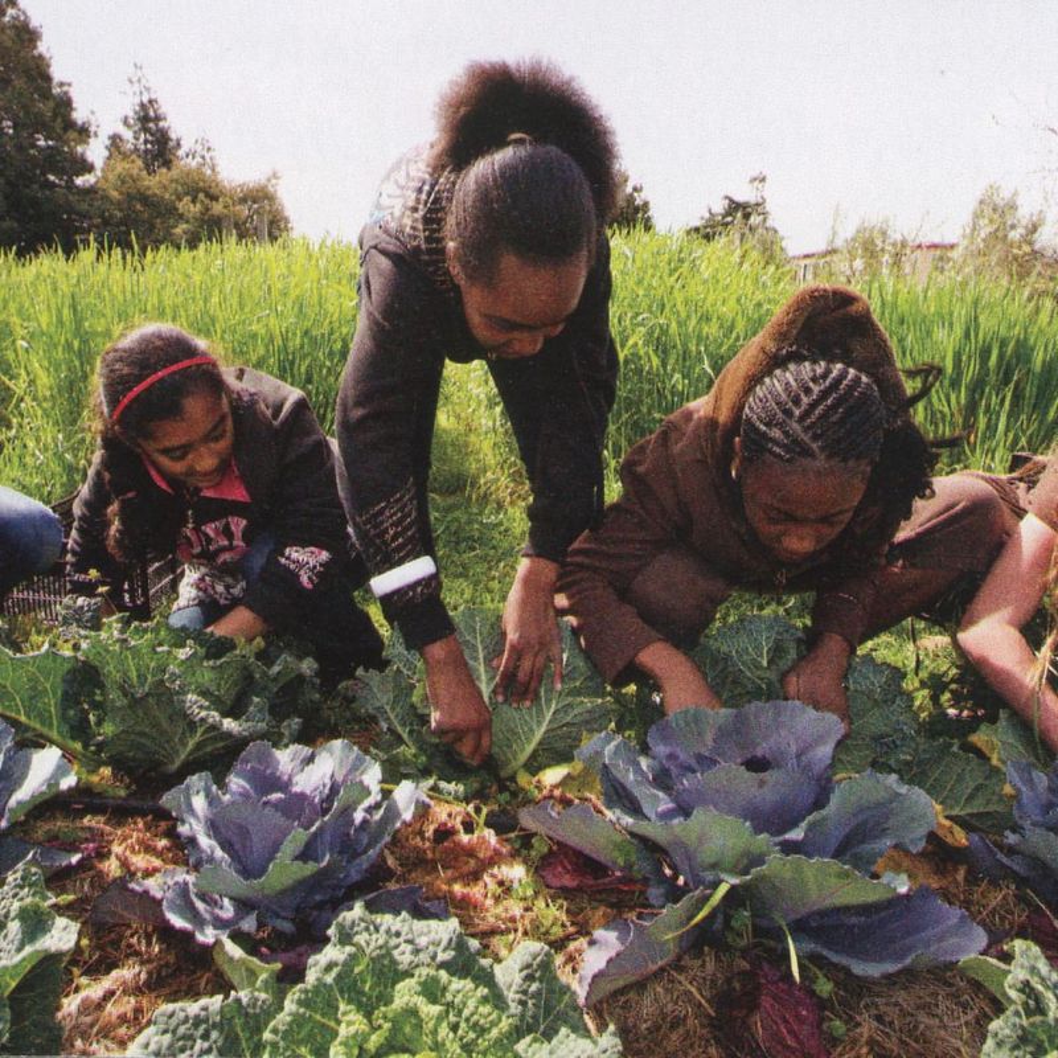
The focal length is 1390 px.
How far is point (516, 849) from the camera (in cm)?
141.1
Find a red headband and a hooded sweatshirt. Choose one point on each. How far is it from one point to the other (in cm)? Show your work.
Red headband: pixel (154, 380), depth ≈ 167.5 cm
Hooded sweatshirt: pixel (713, 500), depth ≈ 161.2 cm
Gap across the image ≈ 68.2 cm
Depth gap = 167.5 - 161.2 = 6.3 cm
Straight-line distance = √(gap across the image² + depth gap²) = √(68.2² + 6.3²) = 68.5 cm
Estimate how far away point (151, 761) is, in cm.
146.4
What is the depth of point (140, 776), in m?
1.49
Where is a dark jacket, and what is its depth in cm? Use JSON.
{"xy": [413, 384], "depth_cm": 146.9}
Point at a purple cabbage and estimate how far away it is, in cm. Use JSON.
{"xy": [755, 844], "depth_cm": 118.4}
